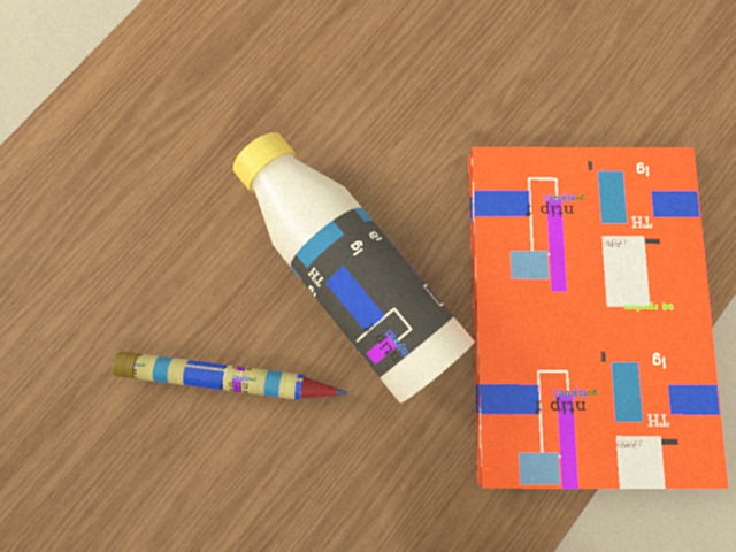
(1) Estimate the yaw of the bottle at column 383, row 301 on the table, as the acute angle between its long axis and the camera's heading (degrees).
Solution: approximately 40 deg
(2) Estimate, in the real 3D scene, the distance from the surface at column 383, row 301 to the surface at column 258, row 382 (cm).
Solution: approximately 8 centimeters
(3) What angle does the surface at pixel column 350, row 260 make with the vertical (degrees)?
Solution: approximately 88 deg
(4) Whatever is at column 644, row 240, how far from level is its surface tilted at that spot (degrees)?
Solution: approximately 0 deg
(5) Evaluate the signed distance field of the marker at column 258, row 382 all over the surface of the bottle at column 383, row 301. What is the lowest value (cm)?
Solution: approximately 2 centimeters
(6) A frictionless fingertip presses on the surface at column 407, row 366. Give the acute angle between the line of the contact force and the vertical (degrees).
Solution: approximately 28 deg
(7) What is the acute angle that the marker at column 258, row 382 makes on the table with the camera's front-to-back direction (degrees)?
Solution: approximately 83 deg
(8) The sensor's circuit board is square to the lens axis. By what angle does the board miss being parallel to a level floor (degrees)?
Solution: approximately 10 deg
